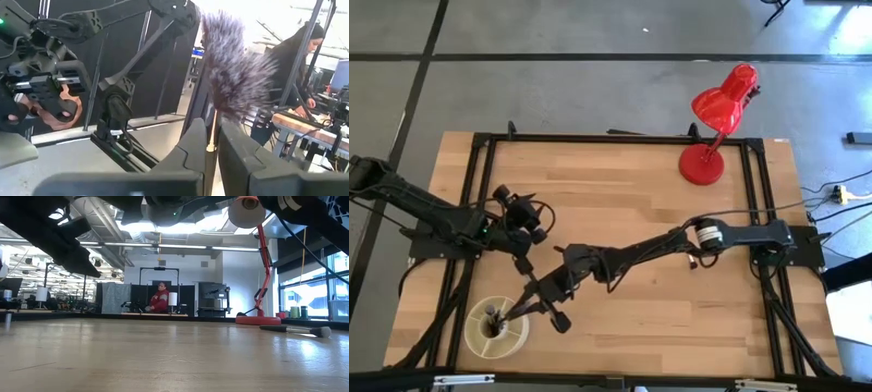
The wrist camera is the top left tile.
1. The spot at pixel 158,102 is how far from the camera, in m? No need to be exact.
3.04 meters
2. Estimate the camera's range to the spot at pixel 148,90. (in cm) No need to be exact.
281 centimeters
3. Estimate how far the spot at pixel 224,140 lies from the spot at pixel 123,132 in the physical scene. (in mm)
440 millimeters
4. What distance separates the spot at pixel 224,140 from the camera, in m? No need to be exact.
0.08 meters
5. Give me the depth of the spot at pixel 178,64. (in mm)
2951 millimeters
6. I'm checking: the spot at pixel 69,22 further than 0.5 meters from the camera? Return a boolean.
false
